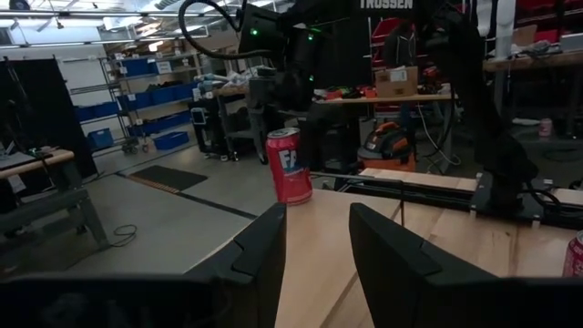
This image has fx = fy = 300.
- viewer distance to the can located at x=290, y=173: 474 millimetres
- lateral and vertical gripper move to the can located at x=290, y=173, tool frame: 17 millimetres to the left, 117 millimetres down
